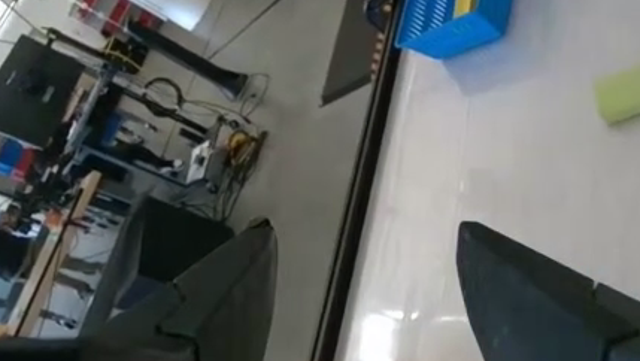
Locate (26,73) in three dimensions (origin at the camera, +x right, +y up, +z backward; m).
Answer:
(-1.752, 0.637, -2.846)

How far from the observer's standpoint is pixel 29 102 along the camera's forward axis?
2.800m

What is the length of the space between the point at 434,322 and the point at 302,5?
133.32 inches

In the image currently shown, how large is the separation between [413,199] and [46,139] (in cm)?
283.0

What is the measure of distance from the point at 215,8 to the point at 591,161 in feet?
17.703

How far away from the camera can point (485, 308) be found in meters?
0.092

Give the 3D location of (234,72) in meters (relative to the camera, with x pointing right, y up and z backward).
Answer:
(-0.693, 0.883, -3.902)

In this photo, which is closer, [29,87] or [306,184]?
[306,184]

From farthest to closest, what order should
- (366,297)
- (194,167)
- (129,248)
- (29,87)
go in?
(194,167) > (29,87) > (129,248) > (366,297)

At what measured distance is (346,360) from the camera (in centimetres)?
48.1

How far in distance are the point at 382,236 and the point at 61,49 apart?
3.281 metres

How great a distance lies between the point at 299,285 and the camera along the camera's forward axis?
2126mm

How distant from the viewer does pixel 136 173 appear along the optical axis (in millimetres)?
3088

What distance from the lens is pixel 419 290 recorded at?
1.441ft

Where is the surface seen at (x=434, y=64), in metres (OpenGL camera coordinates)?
(0.132, 0.134, -0.550)

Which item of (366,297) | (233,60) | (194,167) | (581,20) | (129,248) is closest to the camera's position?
(581,20)

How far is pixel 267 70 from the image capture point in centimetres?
350.0

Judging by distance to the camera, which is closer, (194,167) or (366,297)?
(366,297)

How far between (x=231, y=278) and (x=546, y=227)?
1.111 feet

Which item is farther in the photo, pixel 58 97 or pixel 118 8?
pixel 118 8

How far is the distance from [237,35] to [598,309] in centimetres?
474.8

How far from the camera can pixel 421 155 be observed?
50.9cm

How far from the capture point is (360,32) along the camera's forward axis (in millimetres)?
2575
